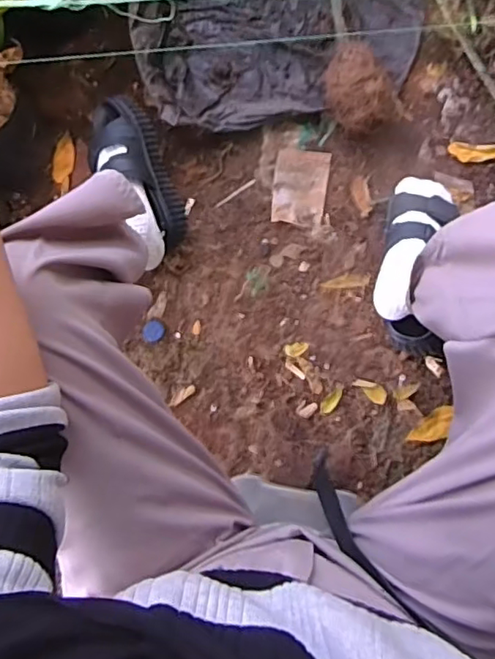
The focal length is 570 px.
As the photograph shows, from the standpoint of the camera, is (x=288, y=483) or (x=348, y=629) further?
(x=288, y=483)

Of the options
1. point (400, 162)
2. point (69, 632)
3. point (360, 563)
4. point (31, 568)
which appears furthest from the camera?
point (400, 162)

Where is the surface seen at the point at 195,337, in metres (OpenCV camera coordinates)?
(-0.074, 0.009, 0.802)

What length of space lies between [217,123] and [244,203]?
0.410 feet

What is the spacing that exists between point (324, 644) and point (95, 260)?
345 mm

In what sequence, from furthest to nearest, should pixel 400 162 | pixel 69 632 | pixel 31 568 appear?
pixel 400 162, pixel 31 568, pixel 69 632

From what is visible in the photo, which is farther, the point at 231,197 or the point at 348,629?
the point at 231,197

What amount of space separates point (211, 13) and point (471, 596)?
2.577 feet

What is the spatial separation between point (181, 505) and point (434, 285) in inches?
13.11

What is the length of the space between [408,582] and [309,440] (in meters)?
0.279

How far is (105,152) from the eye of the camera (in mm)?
762

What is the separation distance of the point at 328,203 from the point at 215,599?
59.5cm

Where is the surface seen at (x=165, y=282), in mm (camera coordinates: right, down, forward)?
(-122, -70, 821)

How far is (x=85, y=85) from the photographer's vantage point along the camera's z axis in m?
0.825

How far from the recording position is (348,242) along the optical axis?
31.71 inches

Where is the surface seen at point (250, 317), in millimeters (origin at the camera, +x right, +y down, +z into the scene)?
(2, -19, 805)

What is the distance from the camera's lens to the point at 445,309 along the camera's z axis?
1.819ft

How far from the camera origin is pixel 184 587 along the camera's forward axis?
1.109 feet

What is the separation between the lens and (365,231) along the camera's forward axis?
80.5 cm

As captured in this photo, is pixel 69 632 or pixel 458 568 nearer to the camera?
pixel 69 632

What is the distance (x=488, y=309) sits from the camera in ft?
1.633

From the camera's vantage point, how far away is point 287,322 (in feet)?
2.595

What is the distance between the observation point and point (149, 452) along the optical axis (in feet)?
1.540
